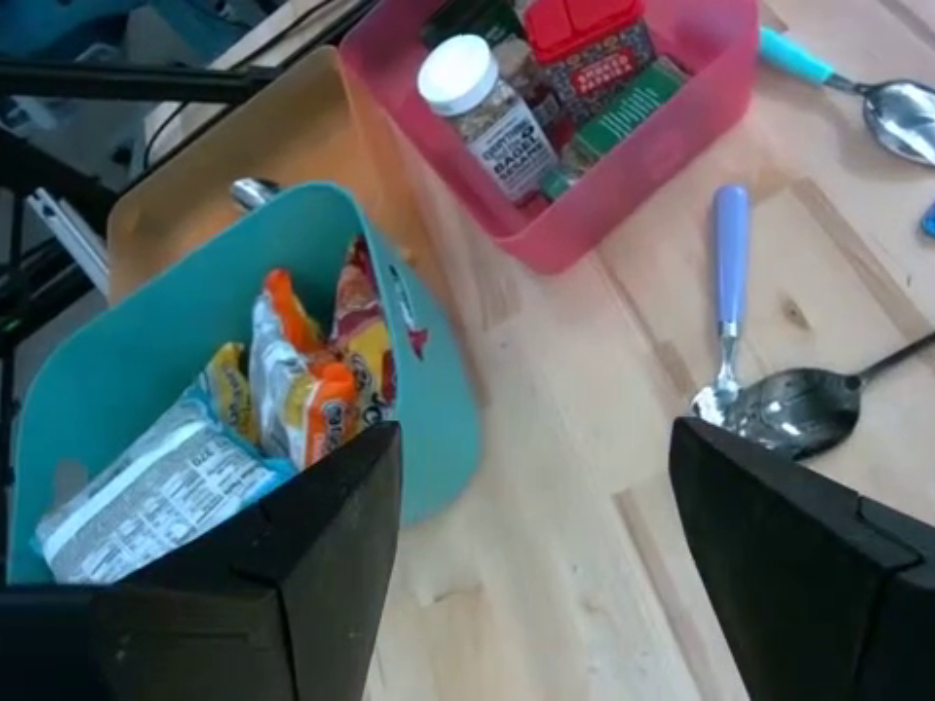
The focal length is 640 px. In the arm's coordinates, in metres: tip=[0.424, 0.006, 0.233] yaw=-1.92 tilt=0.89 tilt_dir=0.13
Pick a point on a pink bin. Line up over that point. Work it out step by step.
Pink bin: pixel (546, 234)
Where the gripper would land: (762, 561)
Error right in the image ≈ -0.082 m
Error up in the image ≈ 0.179 m
Image right, in the arm's axes = (cos(yaw), sin(yaw)) = (cos(-1.92), sin(-1.92)) = (-0.342, -0.940)
Image up, in the arm's axes = (-sin(yaw), cos(yaw)) = (0.940, -0.342)
Move = error right × image right + error up × image up = -0.082 × (-0.342, -0.940) + 0.179 × (0.940, -0.342) = (0.196, 0.016) m
New position = tip + move = (0.424, 0.006) + (0.196, 0.016) = (0.620, 0.022) m
Distance to move = √(0.196² + 0.016²) = 0.197 m
Lined up already (within 0.02 m)? 0.197 ≥ 0.02, so no
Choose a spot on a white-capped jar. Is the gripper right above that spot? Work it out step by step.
White-capped jar: pixel (468, 96)
Where the gripper would land: (762, 561)
Error right in the image ≈ -0.095 m
Error up in the image ≈ 0.231 m
Image right, in the arm's axes = (cos(yaw), sin(yaw)) = (cos(-1.92), sin(-1.92)) = (-0.342, -0.940)
Image up, in the arm's axes = (-sin(yaw), cos(yaw)) = (0.940, -0.342)
Move = error right × image right + error up × image up = -0.095 × (-0.342, -0.940) + 0.231 × (0.940, -0.342) = (0.250, 0.010) m
New position = tip + move = (0.424, 0.006) + (0.250, 0.010) = (0.674, 0.016) m
Distance to move = √(0.250² + 0.010²) = 0.250 m
Lined up (within 0.02 m)? 0.250 ≥ 0.02, so no
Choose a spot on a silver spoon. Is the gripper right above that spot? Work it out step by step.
Silver spoon: pixel (918, 125)
Where the gripper would land: (762, 561)
Error right in the image ≈ 0.111 m
Error up in the image ≈ 0.211 m
Image right, in the arm's axes = (cos(yaw), sin(yaw)) = (cos(-1.92), sin(-1.92)) = (-0.342, -0.940)
Image up, in the arm's axes = (-sin(yaw), cos(yaw)) = (0.940, -0.342)
Move = error right × image right + error up × image up = 0.111 × (-0.342, -0.940) + 0.211 × (0.940, -0.342) = (0.160, -0.177) m
New position = tip + move = (0.424, 0.006) + (0.160, -0.177) = (0.584, -0.171) m
Distance to move = √(0.160² + (-0.177)²) = 0.239 m
Lined up (within 0.02 m)? 0.239 ≥ 0.02, so no
